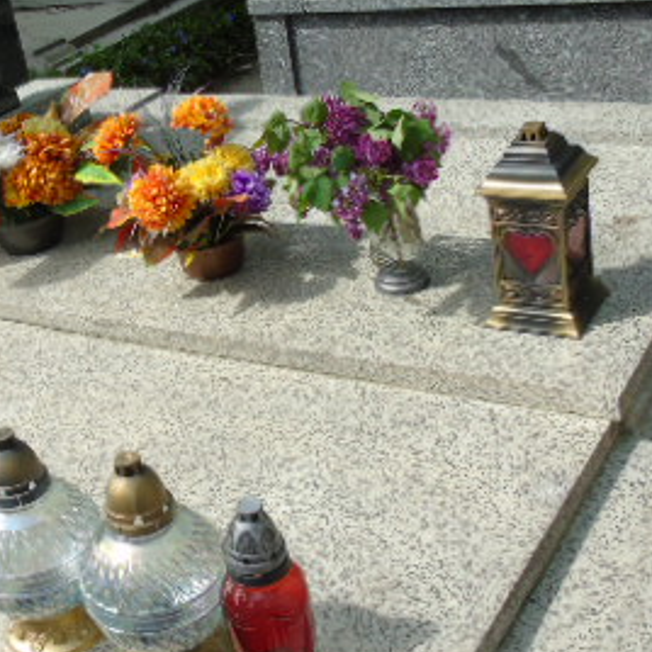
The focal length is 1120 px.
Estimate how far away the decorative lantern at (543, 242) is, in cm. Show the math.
Opposite edges: (538, 120), (548, 335)
Actual span ~ 32.9 cm
Span in pixels = sqrt((548 - 538)**2 + (335 - 120)**2) = 215 px
Depth = focal length * actual span / span in pixels = 1120 * 32.9 / 215 = 171.4 cm
